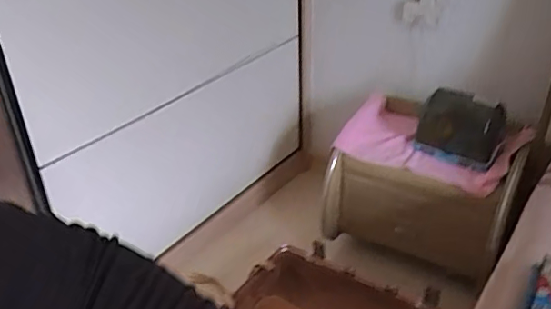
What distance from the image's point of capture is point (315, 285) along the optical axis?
1749mm

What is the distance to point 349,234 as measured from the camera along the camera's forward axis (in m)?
2.002

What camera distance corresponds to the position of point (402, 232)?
1859mm

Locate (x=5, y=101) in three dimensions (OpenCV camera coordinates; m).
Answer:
(-0.583, -0.115, 1.159)

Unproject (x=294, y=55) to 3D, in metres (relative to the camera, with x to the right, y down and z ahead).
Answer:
(0.077, -0.406, 2.214)

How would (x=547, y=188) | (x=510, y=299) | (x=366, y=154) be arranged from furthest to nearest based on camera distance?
1. (x=366, y=154)
2. (x=547, y=188)
3. (x=510, y=299)

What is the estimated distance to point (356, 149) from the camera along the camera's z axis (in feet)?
6.703

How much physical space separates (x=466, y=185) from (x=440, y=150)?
187 mm

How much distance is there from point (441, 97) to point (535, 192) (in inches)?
16.88

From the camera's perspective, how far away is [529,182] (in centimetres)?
156.8

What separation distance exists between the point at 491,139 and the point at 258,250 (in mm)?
970

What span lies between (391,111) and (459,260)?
0.618 metres

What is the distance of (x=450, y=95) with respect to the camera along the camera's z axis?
65.58 inches

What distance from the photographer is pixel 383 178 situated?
5.848 feet

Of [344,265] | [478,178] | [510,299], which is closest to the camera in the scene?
[510,299]

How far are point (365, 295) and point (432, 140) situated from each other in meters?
0.548

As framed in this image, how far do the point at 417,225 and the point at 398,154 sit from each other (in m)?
0.259

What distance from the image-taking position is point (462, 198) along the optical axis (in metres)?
1.613

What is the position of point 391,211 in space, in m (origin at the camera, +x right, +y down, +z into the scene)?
(0.397, 0.195, 1.842)

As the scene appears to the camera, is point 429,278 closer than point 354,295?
No

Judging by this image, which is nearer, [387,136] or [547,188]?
[547,188]

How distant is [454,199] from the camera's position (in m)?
1.633
